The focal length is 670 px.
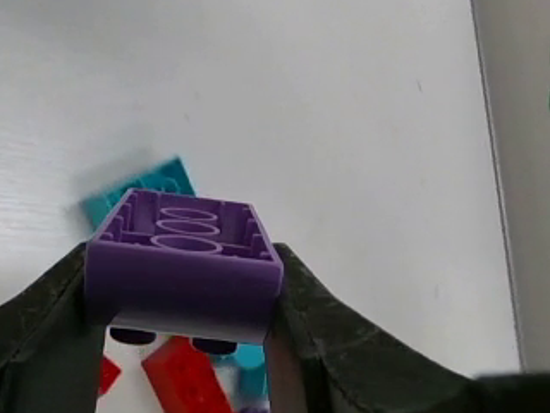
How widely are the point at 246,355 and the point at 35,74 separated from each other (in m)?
0.20

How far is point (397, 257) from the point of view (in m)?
0.61

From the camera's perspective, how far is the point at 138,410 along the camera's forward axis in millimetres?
374

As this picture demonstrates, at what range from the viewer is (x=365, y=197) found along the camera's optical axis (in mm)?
587

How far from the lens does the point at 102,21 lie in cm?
39.7

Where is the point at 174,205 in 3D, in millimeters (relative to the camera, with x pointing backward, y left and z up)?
(-157, 24, 0)

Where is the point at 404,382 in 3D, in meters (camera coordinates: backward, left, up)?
(-0.075, -0.014, -0.019)

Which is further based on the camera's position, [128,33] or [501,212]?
[501,212]

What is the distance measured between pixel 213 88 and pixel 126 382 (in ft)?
0.68

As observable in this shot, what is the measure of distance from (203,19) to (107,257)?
385mm

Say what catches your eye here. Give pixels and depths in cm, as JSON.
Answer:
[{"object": "purple brick", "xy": [183, 264], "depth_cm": 11.2}]

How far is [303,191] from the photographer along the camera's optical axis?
0.52 metres

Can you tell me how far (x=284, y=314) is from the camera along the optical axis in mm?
103

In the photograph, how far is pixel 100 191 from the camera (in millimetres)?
374

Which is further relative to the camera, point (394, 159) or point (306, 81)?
point (394, 159)

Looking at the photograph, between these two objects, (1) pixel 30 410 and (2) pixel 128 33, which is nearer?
(1) pixel 30 410

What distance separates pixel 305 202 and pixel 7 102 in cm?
24.8

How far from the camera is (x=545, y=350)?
2.759ft
